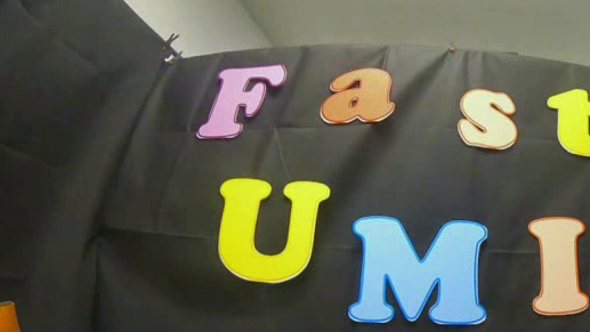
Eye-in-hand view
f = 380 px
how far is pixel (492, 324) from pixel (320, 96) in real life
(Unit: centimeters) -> That's roughly 93.2 cm.
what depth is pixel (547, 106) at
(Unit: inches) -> Its depth is about 38.4 in.
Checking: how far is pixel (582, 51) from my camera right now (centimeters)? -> Maybe 194.9 cm.
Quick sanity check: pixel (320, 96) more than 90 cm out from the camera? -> Yes.
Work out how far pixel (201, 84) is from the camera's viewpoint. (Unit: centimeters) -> It's about 139.4 cm away.
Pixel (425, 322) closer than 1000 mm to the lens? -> Yes.
